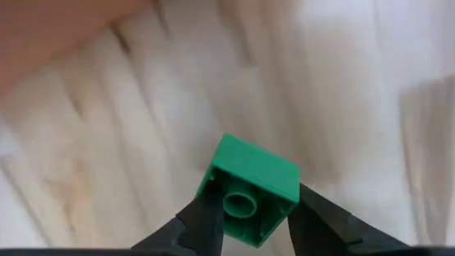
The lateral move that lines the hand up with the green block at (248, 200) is 0.2cm left.
